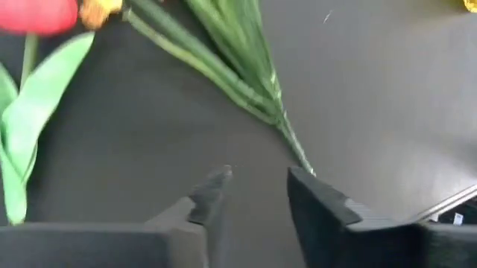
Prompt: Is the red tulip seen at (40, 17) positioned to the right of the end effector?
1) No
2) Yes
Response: 1

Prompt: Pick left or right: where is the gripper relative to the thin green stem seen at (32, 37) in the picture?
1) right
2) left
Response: 1

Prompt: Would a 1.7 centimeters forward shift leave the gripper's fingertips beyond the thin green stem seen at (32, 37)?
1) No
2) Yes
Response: 1

